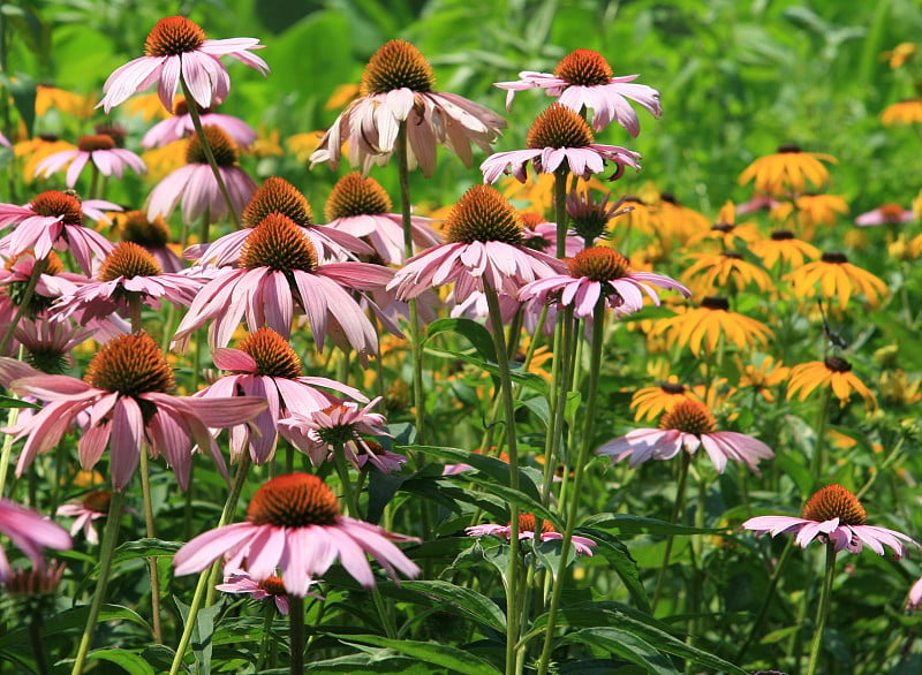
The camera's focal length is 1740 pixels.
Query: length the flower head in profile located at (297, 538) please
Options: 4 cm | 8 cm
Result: 8 cm
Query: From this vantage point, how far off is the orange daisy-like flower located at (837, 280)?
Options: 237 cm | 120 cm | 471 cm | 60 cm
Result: 120 cm
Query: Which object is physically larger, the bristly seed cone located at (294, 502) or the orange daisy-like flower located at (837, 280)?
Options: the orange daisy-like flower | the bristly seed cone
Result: the orange daisy-like flower
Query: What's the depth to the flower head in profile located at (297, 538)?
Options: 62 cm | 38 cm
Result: 62 cm
